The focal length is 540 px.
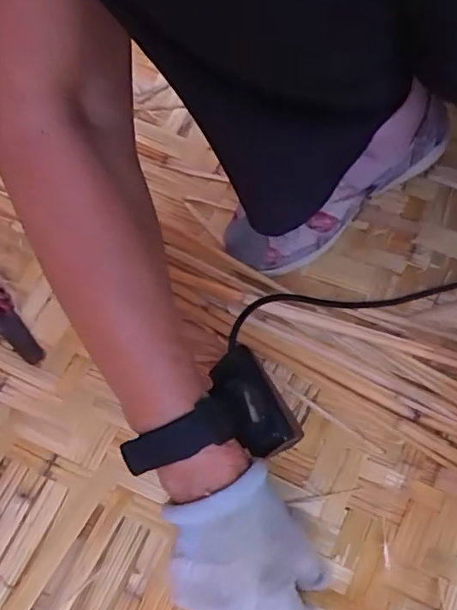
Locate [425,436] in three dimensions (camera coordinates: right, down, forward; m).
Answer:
(0.152, 0.101, 0.390)

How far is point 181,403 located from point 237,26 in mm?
180

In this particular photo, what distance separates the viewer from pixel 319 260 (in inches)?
19.55

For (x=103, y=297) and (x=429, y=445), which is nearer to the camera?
(x=103, y=297)

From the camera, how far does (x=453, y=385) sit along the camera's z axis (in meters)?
0.400

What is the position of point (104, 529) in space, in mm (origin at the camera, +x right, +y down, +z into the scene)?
(-89, 164, 386)

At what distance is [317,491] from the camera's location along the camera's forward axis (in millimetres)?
382

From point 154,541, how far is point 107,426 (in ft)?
0.319

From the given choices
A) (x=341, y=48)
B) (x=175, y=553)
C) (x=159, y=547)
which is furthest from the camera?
(x=159, y=547)

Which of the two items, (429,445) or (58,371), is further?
(58,371)

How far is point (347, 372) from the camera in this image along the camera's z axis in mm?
424

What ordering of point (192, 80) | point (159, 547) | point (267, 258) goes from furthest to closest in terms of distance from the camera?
point (267, 258) → point (159, 547) → point (192, 80)

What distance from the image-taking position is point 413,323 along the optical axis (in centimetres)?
44.0

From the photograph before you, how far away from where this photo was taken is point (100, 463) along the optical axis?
1.364ft

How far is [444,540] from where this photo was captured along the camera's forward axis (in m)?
0.354

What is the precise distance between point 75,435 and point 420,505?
270mm

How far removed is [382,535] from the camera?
0.359 metres

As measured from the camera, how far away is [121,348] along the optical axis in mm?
313

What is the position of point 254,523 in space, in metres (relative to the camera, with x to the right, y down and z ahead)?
(0.014, 0.123, 0.289)

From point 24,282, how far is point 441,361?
1.163 ft

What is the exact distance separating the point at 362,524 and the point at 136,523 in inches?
6.55

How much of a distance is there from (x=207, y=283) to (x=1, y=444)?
0.203 meters
